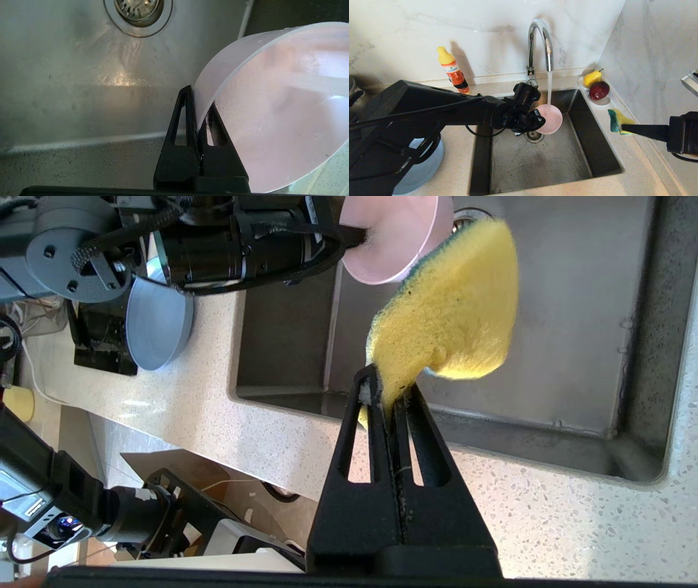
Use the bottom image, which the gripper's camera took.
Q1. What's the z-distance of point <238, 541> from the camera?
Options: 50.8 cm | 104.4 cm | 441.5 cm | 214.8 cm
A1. 50.8 cm

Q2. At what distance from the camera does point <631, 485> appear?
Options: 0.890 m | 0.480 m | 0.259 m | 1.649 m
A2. 0.259 m

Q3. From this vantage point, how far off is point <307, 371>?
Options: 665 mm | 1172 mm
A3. 665 mm

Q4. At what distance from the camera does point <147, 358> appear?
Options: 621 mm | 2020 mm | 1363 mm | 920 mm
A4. 621 mm

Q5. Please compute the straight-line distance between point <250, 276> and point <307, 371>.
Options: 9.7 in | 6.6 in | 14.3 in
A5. 14.3 in

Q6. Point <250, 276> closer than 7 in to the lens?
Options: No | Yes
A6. No

